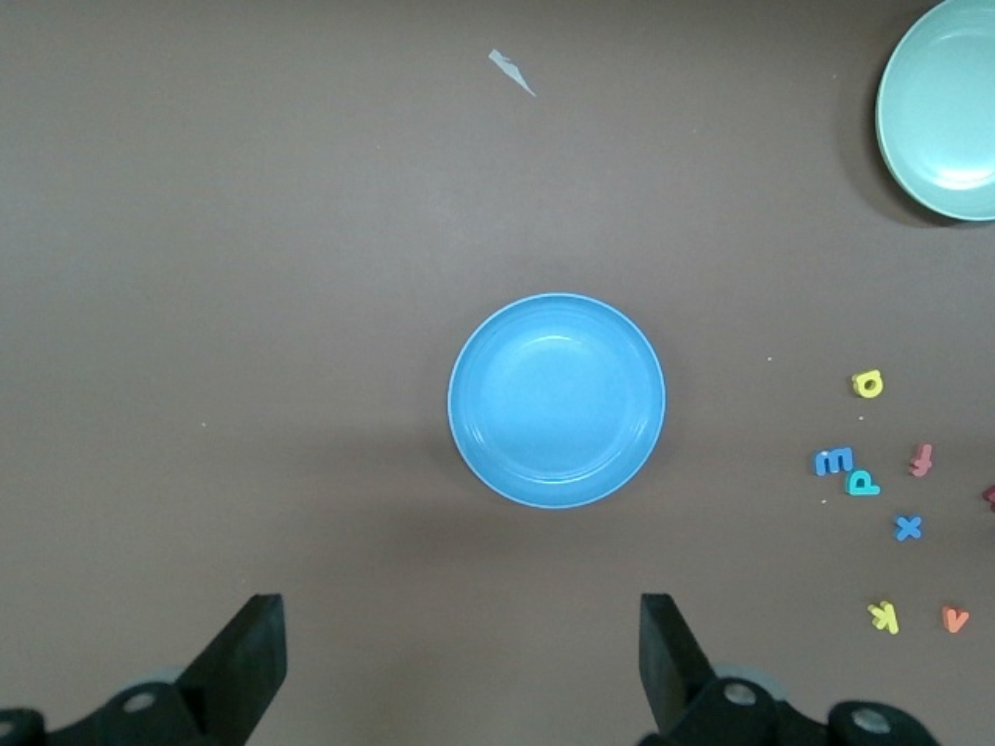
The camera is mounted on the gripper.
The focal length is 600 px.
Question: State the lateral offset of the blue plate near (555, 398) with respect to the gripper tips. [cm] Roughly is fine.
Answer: 6 centimetres right.

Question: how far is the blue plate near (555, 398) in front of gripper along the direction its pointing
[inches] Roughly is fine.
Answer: ~16 inches.

